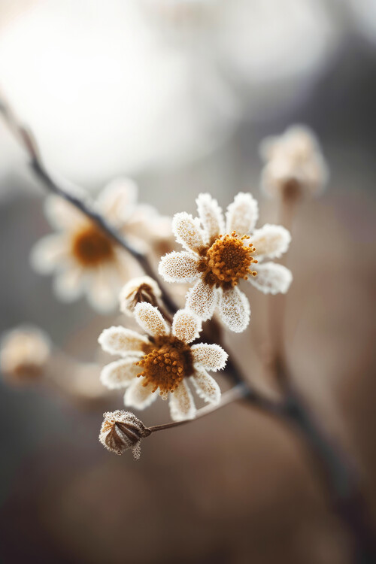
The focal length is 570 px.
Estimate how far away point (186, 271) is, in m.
0.107
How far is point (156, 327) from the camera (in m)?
0.107
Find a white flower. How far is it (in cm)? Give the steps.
Pixel: (225, 259)
Edges: (228, 328), (239, 192)
Size in the image = sqrt((239 - 228)^2 + (328 - 192)^2) = 136 px
Actual size: about 2.6 cm
Distance = focal length * actual size / size in the image = 570 * 2.6 / 136 = 10.9 cm
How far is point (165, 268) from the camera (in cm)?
10.3
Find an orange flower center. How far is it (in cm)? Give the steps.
Pixel: (166, 364)
Edges: (153, 392), (180, 341)
Size in the image = sqrt((180 - 153)^2 + (392 - 341)^2) = 58 px
Actual size: about 1.1 cm
Distance = focal length * actual size / size in the image = 570 * 1.1 / 58 = 10.8 cm
